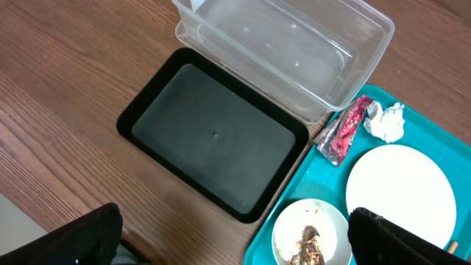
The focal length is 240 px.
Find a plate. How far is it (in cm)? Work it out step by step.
Location: (398, 185)
Endpoints: (352, 169), (456, 209)
Apparent size = √((456 − 352)² + (209 − 169)²) = 111 px
True size ≈ 17.8 cm
Depth = focal length × true size / apparent size = 240 × 17.8 / 111 = 38.5 cm
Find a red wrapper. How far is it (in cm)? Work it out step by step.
Location: (334, 140)
Endpoints: (324, 155), (365, 110)
Apparent size = √((365 − 324)² + (155 − 110)²) = 61 px
True size ≈ 10.5 cm
Depth = focal length × true size / apparent size = 240 × 10.5 / 61 = 41.3 cm
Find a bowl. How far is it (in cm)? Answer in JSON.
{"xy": [310, 212], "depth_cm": 38.4}
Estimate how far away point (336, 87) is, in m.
0.444
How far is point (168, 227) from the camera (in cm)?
37.9
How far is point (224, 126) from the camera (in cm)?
41.8
